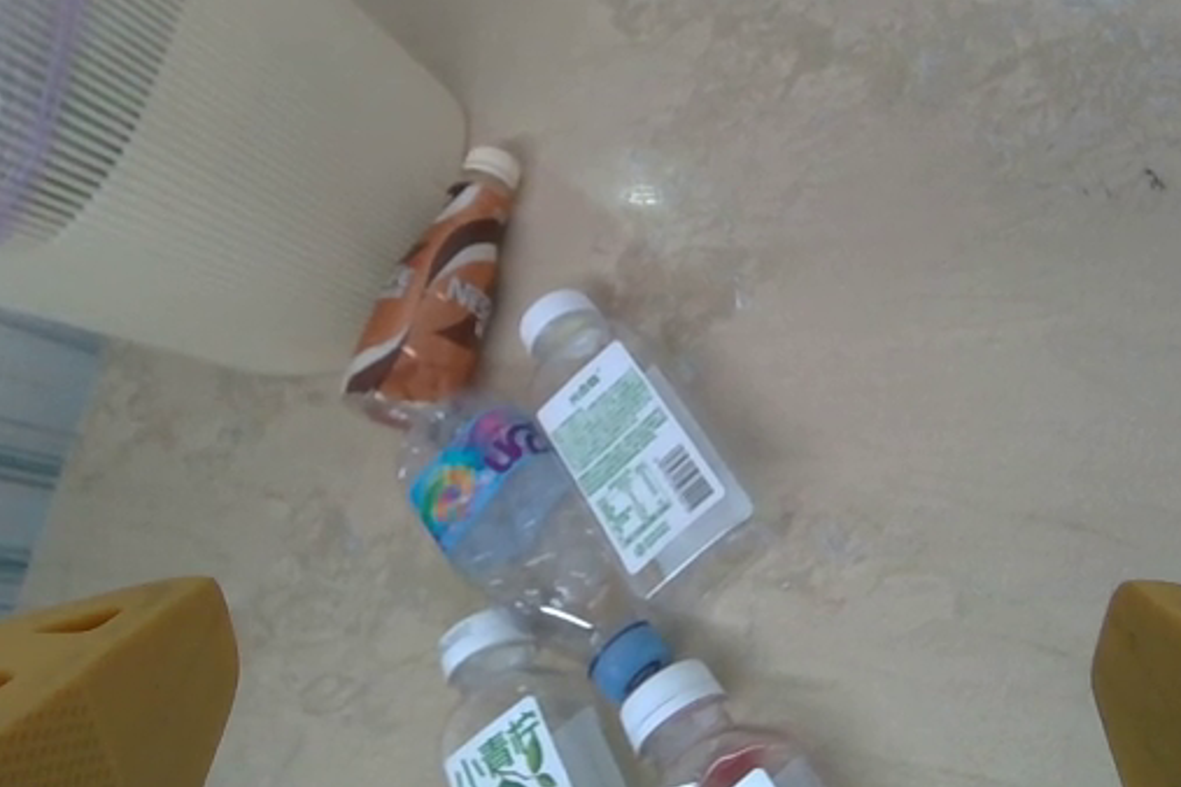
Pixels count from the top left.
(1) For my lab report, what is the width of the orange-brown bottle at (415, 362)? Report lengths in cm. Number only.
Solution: 5.4
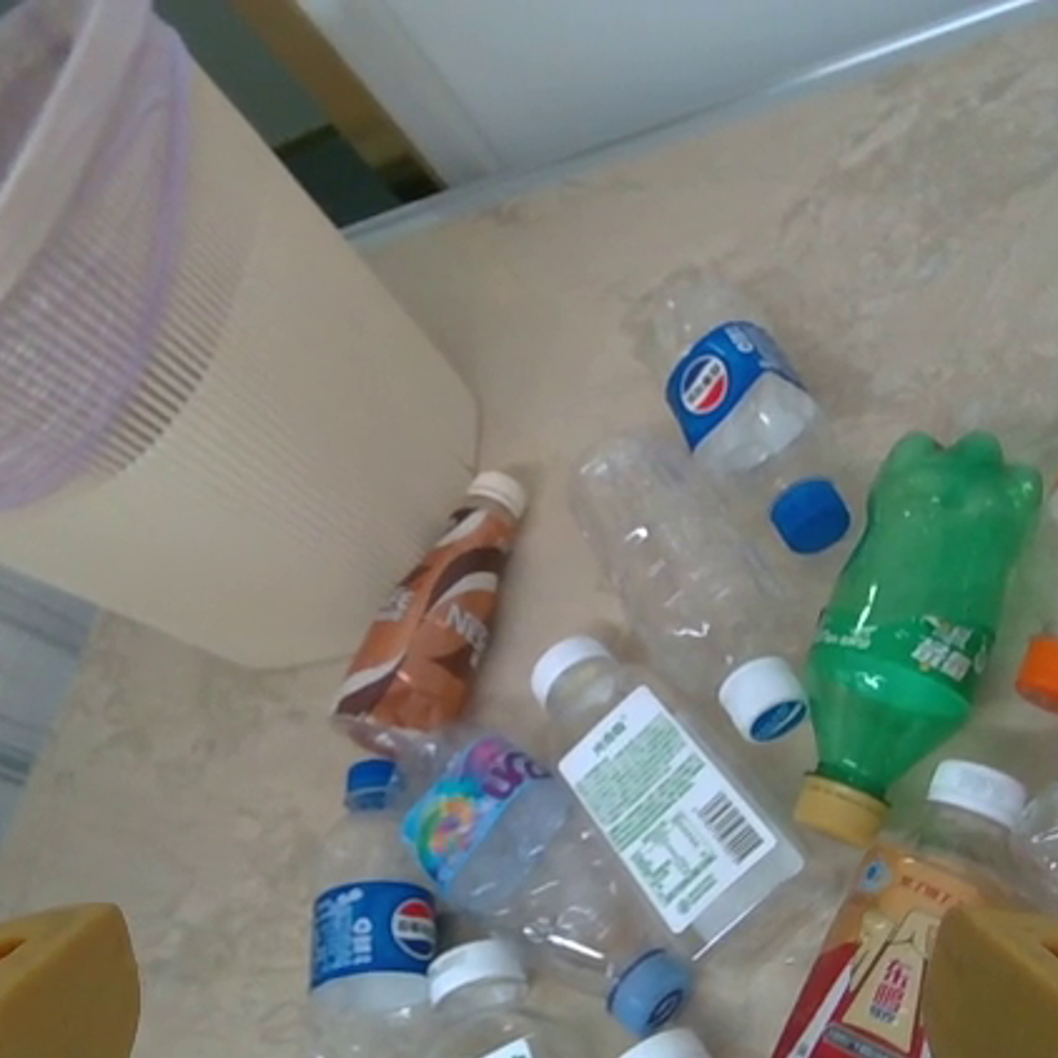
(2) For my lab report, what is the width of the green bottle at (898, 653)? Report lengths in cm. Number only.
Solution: 5.8
